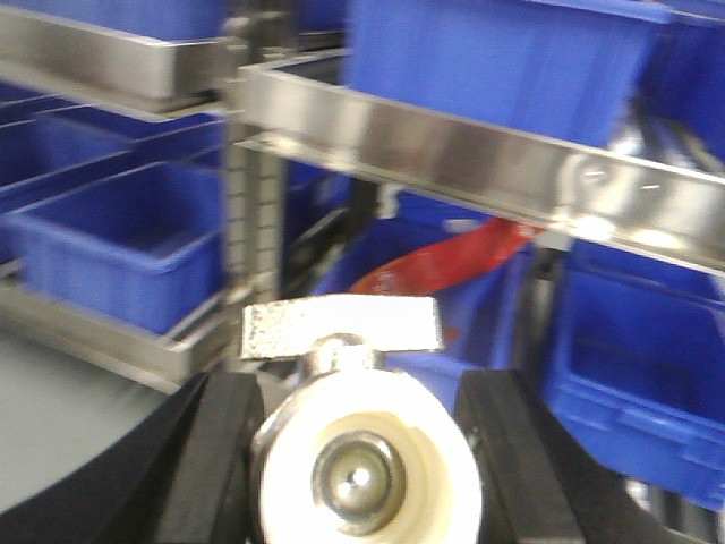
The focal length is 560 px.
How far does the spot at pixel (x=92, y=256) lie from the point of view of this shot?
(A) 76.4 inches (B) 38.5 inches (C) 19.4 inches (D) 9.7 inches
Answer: (B)
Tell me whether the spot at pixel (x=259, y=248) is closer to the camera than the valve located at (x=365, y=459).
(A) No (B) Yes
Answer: (A)
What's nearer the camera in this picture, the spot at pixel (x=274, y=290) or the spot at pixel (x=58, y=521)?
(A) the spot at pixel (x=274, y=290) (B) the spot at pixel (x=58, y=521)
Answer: (B)
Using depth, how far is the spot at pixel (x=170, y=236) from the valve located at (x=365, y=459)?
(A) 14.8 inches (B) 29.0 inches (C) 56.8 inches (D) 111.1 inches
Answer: (C)
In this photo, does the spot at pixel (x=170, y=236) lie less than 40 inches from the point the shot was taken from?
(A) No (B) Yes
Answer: (A)
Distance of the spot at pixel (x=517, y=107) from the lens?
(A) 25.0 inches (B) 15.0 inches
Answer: (A)
